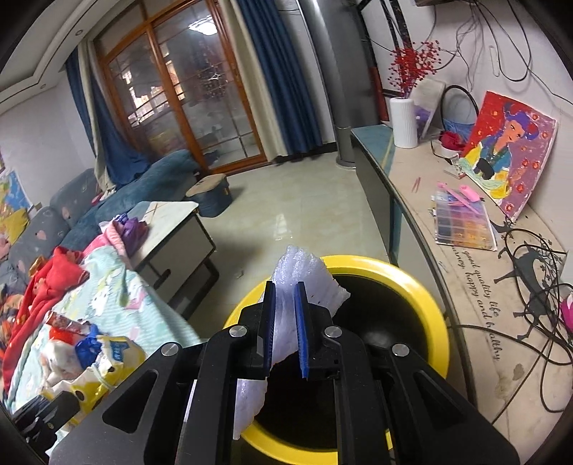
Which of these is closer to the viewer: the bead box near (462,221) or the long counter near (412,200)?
The bead box.
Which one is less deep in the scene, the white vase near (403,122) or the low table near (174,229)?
The white vase.
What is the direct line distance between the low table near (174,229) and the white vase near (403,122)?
96.2 centimetres.
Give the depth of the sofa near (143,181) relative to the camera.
155.1 centimetres.
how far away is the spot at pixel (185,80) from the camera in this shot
176.4 centimetres.
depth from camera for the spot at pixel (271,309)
9.5 centimetres.
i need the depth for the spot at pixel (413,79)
54.0 centimetres.
